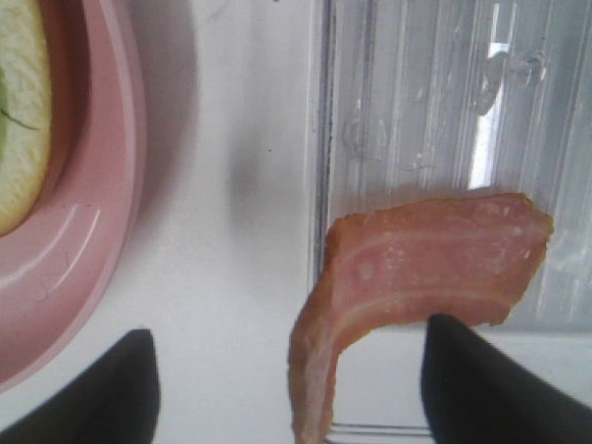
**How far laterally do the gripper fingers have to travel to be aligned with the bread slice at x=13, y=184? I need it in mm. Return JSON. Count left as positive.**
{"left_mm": 76}

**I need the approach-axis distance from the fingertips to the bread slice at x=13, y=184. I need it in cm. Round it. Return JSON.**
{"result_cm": 4}

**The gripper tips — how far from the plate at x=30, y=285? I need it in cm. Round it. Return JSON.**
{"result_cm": 11}

